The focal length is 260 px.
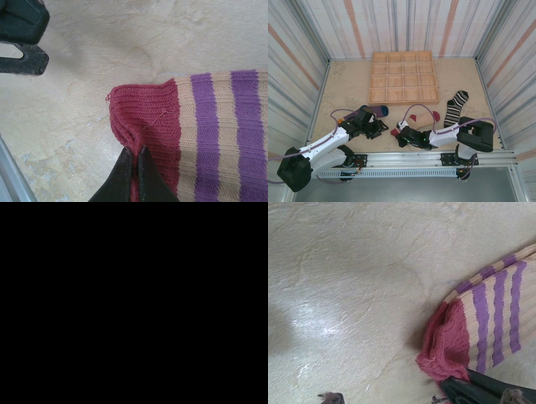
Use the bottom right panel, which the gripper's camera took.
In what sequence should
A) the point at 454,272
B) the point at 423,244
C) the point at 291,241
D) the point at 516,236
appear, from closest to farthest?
the point at 291,241
the point at 423,244
the point at 454,272
the point at 516,236

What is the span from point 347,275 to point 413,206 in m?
0.045

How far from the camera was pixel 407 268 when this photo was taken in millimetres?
135

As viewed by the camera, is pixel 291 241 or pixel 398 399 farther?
pixel 398 399

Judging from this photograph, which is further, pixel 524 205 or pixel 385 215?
pixel 524 205

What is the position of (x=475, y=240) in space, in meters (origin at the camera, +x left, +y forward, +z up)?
(-0.045, 0.156, 0.038)

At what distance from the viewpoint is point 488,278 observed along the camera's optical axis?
0.552ft

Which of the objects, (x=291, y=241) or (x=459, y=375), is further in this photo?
(x=459, y=375)

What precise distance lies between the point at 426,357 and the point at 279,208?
0.102m

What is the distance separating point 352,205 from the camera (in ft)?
0.354

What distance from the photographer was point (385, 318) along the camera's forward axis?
0.138 m

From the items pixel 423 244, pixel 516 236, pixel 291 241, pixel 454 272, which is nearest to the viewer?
pixel 291 241

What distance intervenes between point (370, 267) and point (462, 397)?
9.7 cm

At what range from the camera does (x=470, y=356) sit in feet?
0.616

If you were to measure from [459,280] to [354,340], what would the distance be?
0.242 ft

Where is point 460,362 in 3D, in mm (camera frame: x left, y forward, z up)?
(-41, 179, -42)

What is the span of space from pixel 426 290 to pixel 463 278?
0.030 m

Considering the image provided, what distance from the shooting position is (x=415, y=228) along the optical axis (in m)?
0.129

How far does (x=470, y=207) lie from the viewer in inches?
5.69

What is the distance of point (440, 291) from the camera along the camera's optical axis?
15.5 centimetres

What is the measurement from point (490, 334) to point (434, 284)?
7.3 centimetres

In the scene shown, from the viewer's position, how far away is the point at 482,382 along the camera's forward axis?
155 millimetres

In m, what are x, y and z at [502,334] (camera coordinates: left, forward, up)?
(-0.081, 0.204, -0.026)
